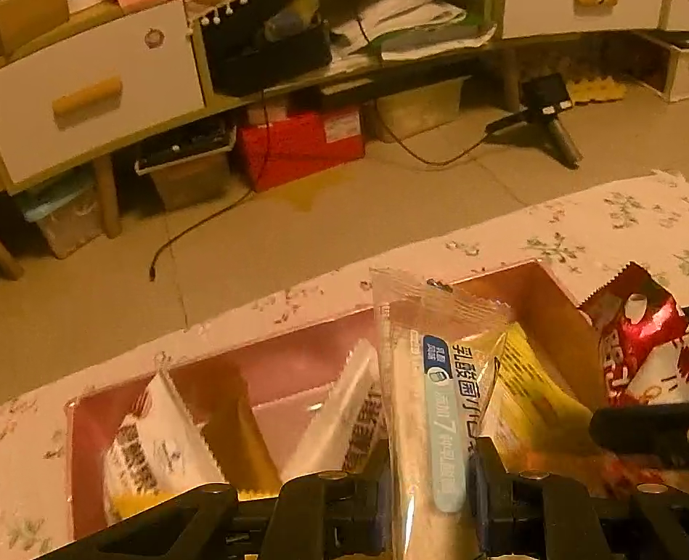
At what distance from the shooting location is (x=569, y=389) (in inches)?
10.13

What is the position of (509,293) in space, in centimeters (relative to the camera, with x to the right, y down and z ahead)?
(8.9, 0.7, 28.4)

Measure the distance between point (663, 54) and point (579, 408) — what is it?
1319 millimetres

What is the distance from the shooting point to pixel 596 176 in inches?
37.51

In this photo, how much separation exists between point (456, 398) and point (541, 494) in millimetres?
46

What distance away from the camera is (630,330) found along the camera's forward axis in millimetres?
151

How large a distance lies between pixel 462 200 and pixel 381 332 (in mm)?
819

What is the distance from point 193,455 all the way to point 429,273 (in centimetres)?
19.3

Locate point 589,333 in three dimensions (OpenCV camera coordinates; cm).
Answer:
(11.4, 2.4, 23.5)

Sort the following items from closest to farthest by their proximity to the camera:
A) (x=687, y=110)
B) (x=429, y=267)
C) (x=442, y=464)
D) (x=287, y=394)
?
1. (x=442, y=464)
2. (x=287, y=394)
3. (x=429, y=267)
4. (x=687, y=110)

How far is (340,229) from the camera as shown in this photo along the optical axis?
90.7cm

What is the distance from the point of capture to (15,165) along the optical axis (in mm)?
781

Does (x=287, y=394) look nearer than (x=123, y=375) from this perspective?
Yes

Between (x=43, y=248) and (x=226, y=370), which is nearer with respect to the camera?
(x=226, y=370)

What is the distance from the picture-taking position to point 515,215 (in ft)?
1.228

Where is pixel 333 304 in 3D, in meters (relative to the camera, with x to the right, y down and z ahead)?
(-0.007, 0.015, 0.327)

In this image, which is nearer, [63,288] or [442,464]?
[442,464]

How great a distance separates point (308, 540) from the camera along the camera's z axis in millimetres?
76

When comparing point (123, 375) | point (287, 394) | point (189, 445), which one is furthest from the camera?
point (123, 375)

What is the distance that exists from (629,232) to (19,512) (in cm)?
43.3

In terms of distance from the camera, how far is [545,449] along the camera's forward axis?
0.211 m

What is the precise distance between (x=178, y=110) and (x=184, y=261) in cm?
25.3

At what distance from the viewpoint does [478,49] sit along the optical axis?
0.963m
